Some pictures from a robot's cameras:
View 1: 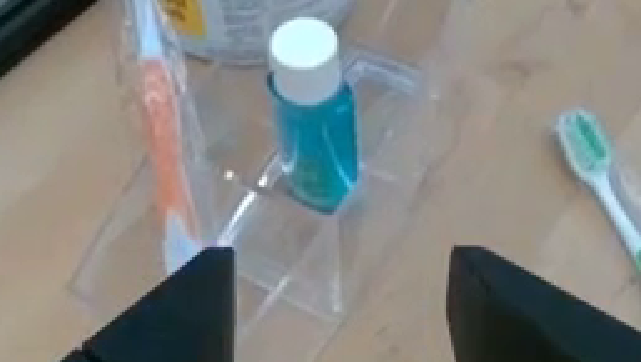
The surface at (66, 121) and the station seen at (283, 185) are 11.1 centimetres apart.
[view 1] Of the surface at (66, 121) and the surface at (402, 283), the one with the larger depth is the surface at (66, 121).
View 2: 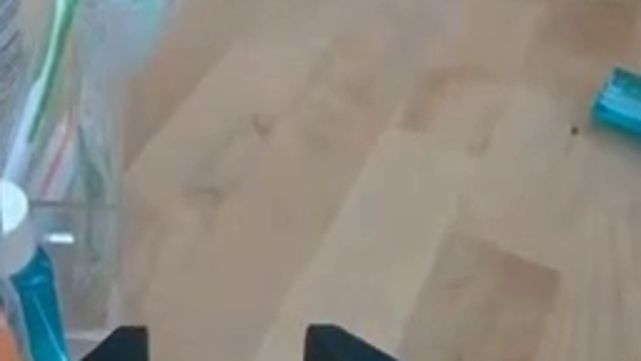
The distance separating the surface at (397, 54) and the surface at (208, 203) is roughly 14.9 centimetres.
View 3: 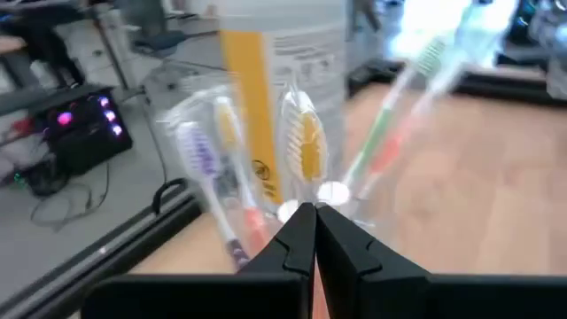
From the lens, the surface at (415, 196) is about 31.1 centimetres away.
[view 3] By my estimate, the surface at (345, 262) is 6.8 centimetres from the camera.
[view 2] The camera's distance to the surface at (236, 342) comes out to 31.3 centimetres.
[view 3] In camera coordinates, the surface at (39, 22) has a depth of 208.4 centimetres.
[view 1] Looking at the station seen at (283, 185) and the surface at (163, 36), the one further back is the station seen at (283, 185).
